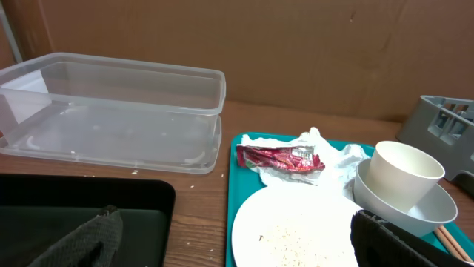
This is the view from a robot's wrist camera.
(1) Looking through the camera, how would the bowl at (433, 211) have to move, left/right, up/down and forward/back, to end up at the white napkin at (335, 179)? Round it.
Solution: 11 centimetres left, then 3 centimetres up, then 6 centimetres forward
(2) Locate the bowl at (433, 211) first; is the red snack wrapper at (293, 159) on its left or right side in the image?
Solution: Left
(3) Would the fingertips overshoot the level of the red snack wrapper at (293, 159) were the gripper moved 10 centimetres forward along its axis? Reply YES or NO.
Solution: NO
(4) In the frame, which way do you look from the red snack wrapper at (293, 159) to find the bowl at (433, 211): down or up?
Solution: Down
